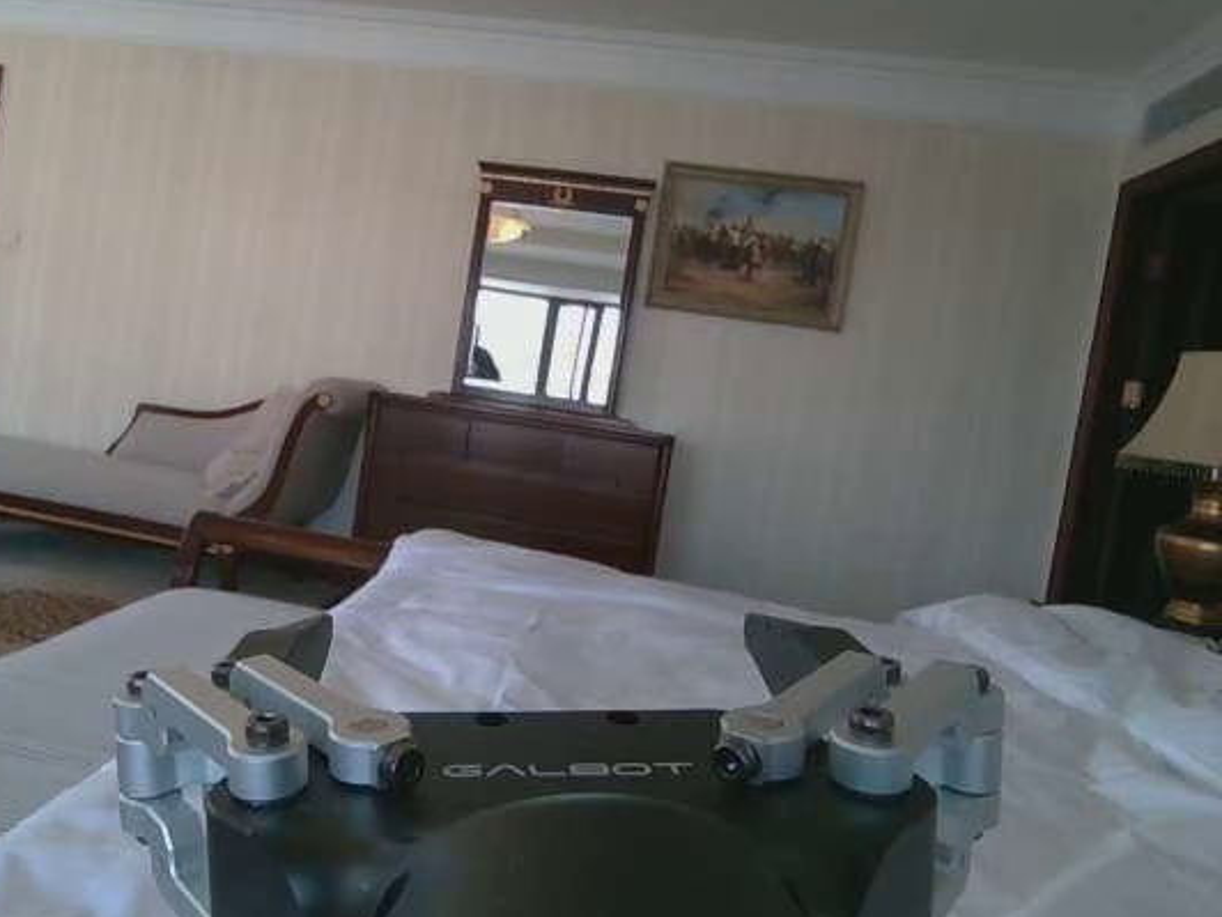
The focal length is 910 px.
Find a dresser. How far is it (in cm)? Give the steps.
Position in the image: (511, 476)
Edges: (362, 459), (662, 500)
Apparent size = √((662 − 362)² + (500 − 459)²) = 303 px
Real size ≈ 113.8 cm
Distance = focal length × real size / apparent size = 910 × 113.8 / 303 = 341.8 cm
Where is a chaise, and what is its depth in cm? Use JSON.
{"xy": [99, 472], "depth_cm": 355.3}
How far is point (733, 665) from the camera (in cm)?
124.9
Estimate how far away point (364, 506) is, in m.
3.465
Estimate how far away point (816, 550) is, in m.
3.682
